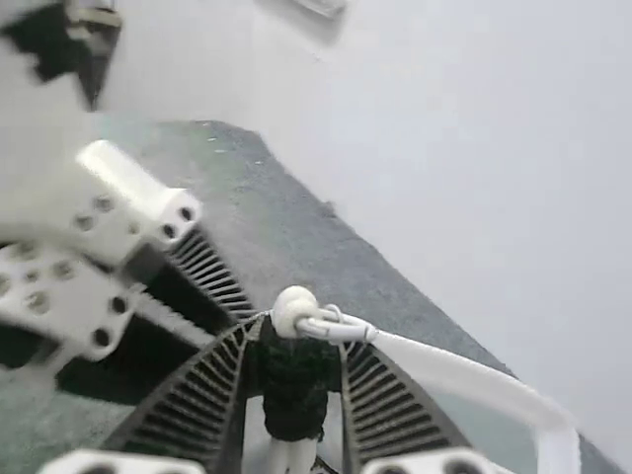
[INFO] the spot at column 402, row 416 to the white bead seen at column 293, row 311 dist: 39 mm
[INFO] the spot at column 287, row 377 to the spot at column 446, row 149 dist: 454 mm
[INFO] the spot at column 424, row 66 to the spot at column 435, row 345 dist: 325 mm
